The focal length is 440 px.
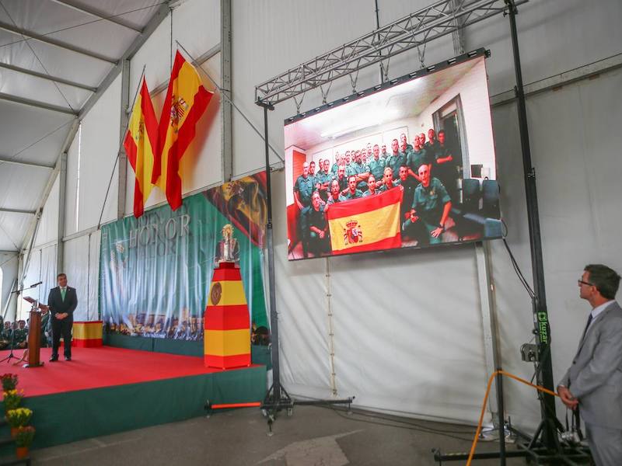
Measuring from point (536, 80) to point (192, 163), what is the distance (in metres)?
5.55

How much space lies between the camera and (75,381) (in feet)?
14.5

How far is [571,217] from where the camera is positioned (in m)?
3.50

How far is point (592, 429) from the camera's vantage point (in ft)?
7.12

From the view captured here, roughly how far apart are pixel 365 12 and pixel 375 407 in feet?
13.9

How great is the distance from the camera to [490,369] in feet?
12.4

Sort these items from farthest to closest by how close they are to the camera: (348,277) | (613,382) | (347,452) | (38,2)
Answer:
(38,2) > (348,277) > (347,452) > (613,382)

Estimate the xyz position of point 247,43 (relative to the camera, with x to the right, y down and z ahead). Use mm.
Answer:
(-942, -2816, 6606)

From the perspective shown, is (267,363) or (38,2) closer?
(267,363)

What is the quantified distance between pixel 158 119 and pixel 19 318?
36.6 ft

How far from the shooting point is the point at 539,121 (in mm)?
3717

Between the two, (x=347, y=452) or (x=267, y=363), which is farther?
(x=267, y=363)

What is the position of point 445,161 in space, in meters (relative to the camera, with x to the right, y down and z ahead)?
(1.17, -0.62, 3.87)

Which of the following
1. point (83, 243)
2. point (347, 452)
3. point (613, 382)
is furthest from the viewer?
point (83, 243)

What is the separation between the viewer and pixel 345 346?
487 cm

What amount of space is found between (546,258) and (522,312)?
0.49m

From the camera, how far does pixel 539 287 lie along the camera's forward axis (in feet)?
10.2

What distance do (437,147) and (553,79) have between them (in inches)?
40.9

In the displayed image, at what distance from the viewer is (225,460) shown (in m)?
3.30

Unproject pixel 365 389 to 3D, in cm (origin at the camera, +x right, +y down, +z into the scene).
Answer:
(56, 164, 464)

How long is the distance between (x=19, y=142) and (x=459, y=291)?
12927 mm

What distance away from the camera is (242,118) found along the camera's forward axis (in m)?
6.63

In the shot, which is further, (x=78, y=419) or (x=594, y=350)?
(x=78, y=419)
